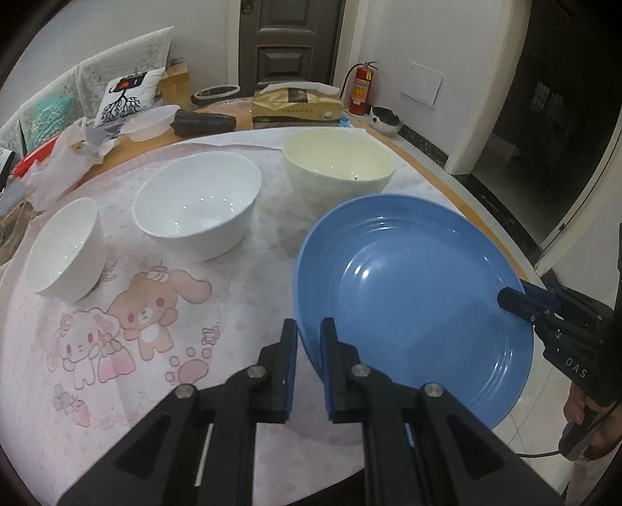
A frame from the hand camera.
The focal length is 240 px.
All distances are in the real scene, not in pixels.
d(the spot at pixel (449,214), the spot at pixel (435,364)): 13.4 cm
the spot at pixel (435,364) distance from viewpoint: 14.5 cm
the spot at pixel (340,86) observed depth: 167.9 cm
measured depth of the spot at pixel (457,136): 114.6 cm
